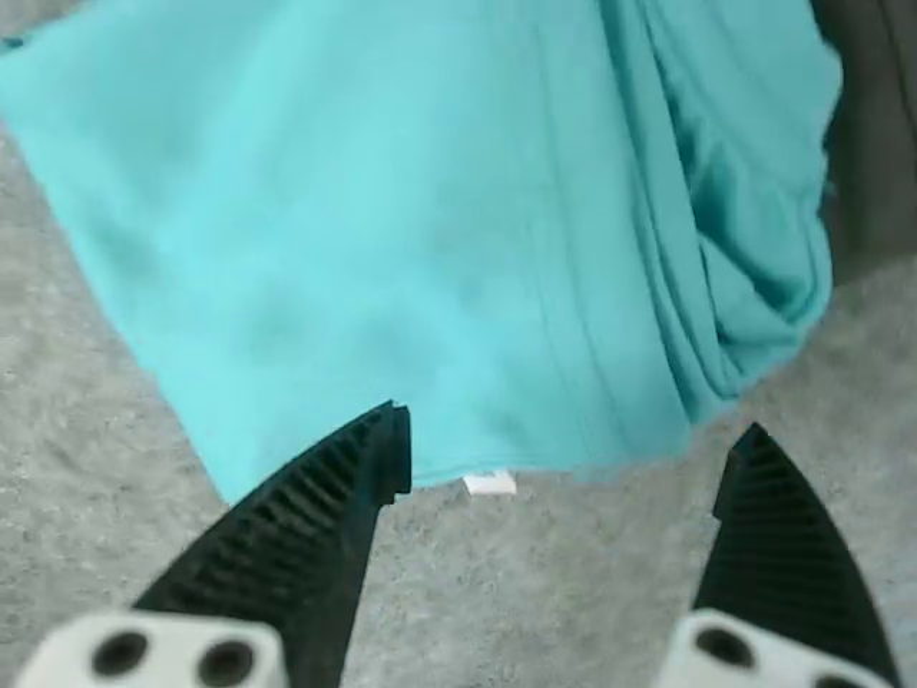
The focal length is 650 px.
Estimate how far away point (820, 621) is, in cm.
7.9
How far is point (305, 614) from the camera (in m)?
0.082
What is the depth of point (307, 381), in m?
0.205
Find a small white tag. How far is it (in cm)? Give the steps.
Location: (492, 485)
Opposite edges: (465, 485), (515, 481)
Size in the image = sqrt((515 - 465)^2 + (485 - 481)^2) = 50 px
Physical size ≈ 1.7 cm
Distance = focal length * physical size / size in the image = 650 * 1.7 / 50 = 22.1 cm
